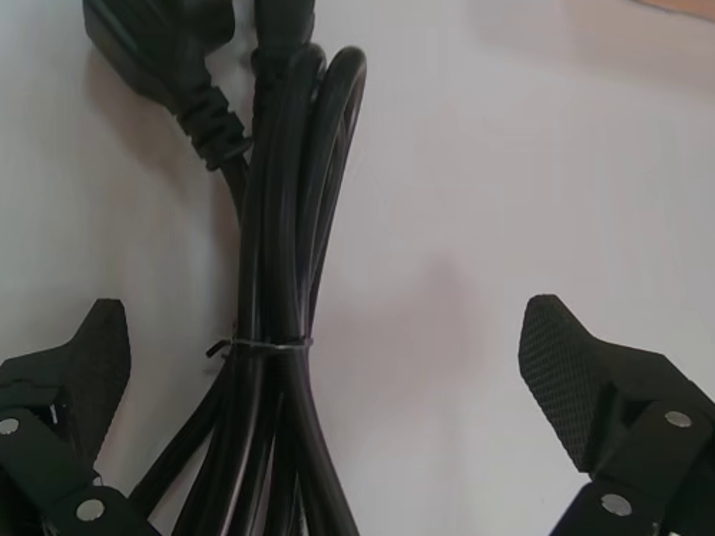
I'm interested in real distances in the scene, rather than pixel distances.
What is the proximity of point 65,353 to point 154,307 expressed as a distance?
45 millimetres

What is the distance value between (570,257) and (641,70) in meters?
0.087

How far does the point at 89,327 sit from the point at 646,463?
103 millimetres

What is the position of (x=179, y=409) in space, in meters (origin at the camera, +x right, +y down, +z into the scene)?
(-0.047, 0.037, 0.161)

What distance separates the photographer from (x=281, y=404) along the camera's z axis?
147mm

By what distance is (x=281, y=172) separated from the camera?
0.468ft

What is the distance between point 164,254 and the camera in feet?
0.531

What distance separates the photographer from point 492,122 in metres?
0.222

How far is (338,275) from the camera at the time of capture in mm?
188

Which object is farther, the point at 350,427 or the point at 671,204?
the point at 671,204

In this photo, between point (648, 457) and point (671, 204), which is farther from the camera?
point (671, 204)

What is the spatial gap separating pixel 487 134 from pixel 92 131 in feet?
0.428

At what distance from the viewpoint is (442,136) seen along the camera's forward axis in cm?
21.1

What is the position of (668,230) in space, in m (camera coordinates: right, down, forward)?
(0.123, -0.015, 0.263)

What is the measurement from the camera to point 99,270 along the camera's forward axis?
0.502ft

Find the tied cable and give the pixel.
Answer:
[281,274]

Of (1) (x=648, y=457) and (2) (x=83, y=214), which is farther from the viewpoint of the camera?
(2) (x=83, y=214)

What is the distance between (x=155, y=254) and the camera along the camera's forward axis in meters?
0.161
